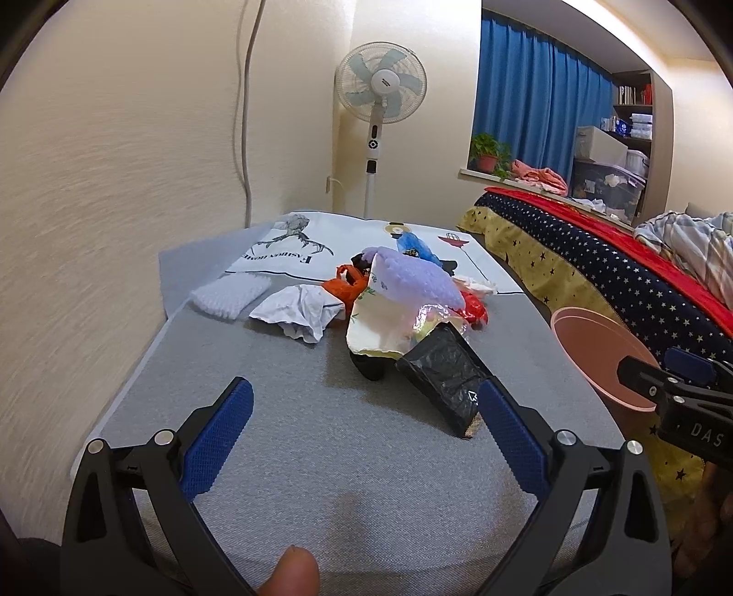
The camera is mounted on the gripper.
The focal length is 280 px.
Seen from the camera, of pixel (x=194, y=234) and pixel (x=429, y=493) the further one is pixel (x=194, y=234).
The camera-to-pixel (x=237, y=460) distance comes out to 152 millimetres.
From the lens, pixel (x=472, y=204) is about 1629 millimetres away.
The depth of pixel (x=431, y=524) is 127 millimetres.
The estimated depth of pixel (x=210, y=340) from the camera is 247 millimetres.
